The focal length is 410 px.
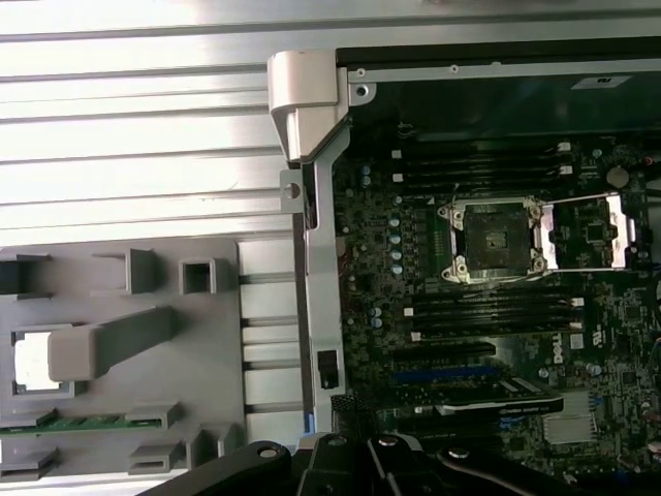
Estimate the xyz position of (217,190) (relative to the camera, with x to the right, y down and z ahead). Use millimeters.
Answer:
(-104, -57, 382)

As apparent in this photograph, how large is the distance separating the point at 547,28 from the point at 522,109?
176 mm

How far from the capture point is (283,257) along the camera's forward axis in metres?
0.38

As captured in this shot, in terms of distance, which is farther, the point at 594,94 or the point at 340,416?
the point at 594,94

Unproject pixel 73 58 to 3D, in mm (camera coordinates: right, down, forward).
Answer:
(-241, -184, 384)

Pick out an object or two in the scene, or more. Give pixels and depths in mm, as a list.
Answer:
- cpu (36, 363): 352 mm
- motherboard socket (494, 239): 362 mm

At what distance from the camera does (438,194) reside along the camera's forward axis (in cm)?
36.4

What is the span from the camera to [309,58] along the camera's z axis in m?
0.21

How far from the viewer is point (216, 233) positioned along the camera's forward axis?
381 millimetres

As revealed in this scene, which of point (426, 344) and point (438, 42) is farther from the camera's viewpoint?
point (438, 42)

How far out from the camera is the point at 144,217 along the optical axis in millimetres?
380

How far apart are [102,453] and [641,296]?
50.8 cm

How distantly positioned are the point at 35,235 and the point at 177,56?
0.702 ft

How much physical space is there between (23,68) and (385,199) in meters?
0.36

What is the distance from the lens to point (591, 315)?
0.36m

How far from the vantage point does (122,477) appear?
1.204ft

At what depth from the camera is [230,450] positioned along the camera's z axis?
35.0 cm

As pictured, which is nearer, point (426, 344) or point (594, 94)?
point (594, 94)
